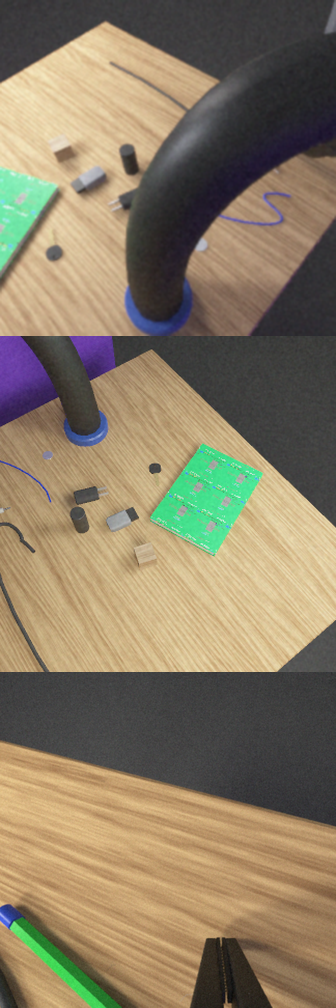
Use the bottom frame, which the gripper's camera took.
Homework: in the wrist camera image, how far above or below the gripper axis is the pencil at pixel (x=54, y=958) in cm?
1.8 down

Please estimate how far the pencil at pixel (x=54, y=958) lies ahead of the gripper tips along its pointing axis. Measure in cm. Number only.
1.1

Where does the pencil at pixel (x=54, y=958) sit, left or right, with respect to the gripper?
left

